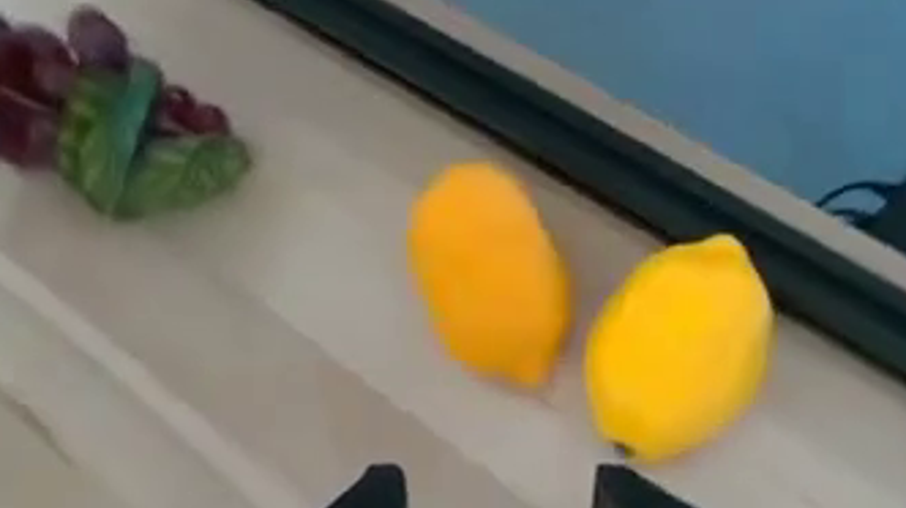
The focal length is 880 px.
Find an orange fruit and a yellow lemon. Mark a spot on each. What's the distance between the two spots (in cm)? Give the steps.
Orange fruit: at (492, 277), depth ~ 27.6 cm
Yellow lemon: at (683, 350), depth ~ 25.7 cm
Offset across the image ~ 5.9 cm
Depth offset = 27.6 - 25.7 = 1.9 cm
Total distance = sqrt(offset across the image**2 + depth offset**2) = sqrt(5.9**2 + 1.9**2) = 6.2 cm
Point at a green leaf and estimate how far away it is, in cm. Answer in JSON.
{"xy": [80, 113], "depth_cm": 30.8}
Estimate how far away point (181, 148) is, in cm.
31.8
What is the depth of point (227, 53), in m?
0.368
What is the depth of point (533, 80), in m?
0.313
